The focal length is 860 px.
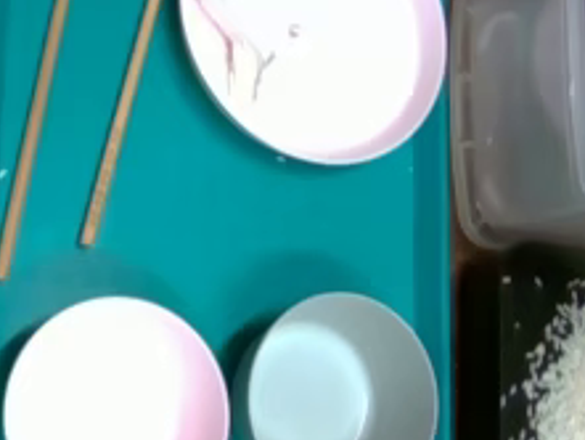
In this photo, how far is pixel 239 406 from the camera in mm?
492

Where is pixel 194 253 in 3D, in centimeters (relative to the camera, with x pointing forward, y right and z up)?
(51.1, -5.8, -1.9)

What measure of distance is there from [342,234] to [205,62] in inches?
5.44

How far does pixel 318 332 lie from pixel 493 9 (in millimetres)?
248

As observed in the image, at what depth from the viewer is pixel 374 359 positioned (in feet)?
1.762

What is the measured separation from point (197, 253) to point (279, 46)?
14.2 centimetres

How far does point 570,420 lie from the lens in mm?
623

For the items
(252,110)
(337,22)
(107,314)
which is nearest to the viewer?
(107,314)

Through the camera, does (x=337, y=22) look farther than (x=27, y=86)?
Yes

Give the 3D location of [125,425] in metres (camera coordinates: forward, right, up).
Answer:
(0.446, -0.088, -0.109)

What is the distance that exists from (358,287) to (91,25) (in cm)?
22.9

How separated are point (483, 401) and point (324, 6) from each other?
0.875 ft

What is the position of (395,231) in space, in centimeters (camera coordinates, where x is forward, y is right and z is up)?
(58.6, 6.2, -0.9)

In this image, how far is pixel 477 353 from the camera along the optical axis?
57.7 centimetres

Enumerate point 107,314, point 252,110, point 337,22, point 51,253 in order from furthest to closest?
1. point 337,22
2. point 252,110
3. point 51,253
4. point 107,314

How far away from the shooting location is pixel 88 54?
0.504 meters

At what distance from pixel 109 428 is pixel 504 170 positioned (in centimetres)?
30.7

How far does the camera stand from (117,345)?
17.52 inches

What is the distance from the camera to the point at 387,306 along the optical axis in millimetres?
572

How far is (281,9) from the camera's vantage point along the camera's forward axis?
568mm

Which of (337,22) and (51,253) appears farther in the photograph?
(337,22)

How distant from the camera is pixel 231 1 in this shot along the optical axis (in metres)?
0.546
